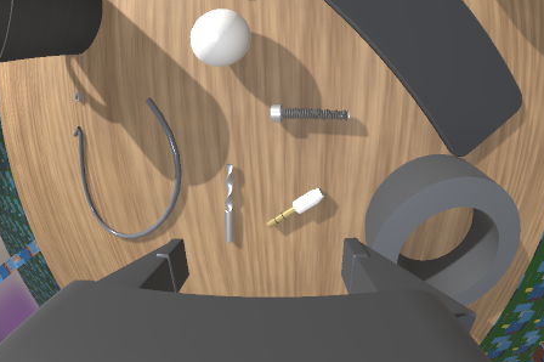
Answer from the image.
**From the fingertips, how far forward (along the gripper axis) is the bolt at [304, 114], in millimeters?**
69

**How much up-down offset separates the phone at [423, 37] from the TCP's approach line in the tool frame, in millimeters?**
up by 123

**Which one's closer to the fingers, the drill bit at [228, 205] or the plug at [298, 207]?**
plug

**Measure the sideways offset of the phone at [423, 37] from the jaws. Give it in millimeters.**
right by 98

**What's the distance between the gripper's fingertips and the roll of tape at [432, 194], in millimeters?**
99

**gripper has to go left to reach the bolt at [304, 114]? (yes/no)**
no

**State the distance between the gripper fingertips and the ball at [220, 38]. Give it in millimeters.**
124

